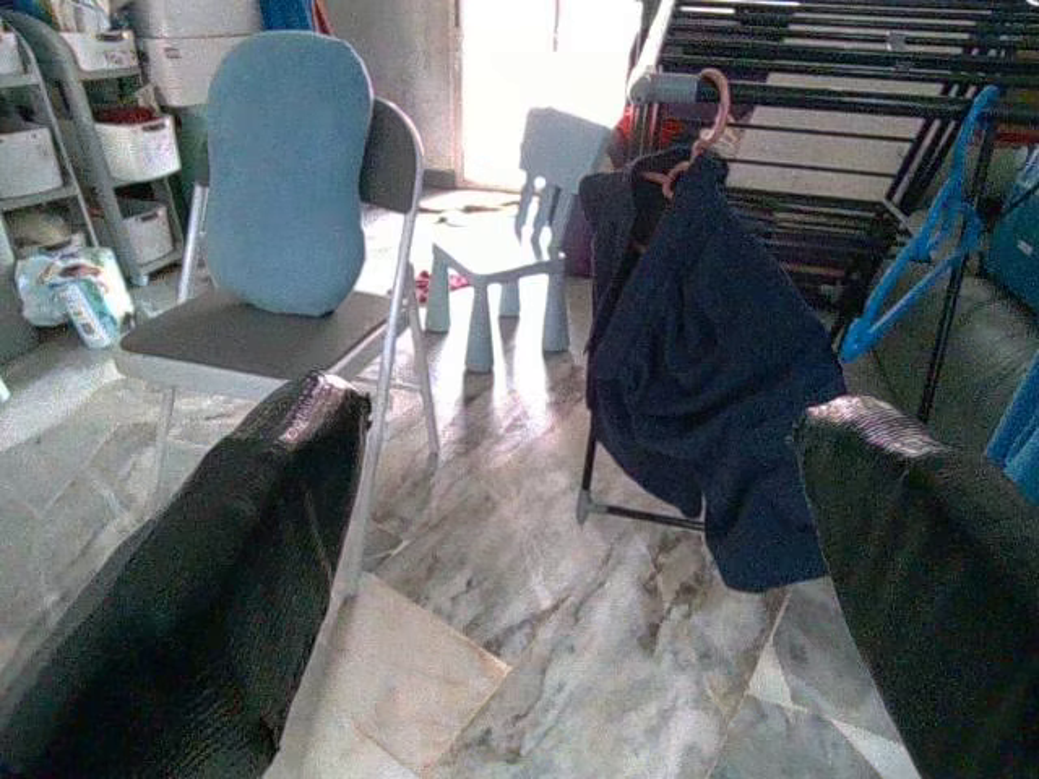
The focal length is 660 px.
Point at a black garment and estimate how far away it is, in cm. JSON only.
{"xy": [711, 356], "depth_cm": 57.3}
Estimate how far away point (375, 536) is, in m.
1.165
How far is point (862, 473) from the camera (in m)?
0.083
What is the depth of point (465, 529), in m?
1.188
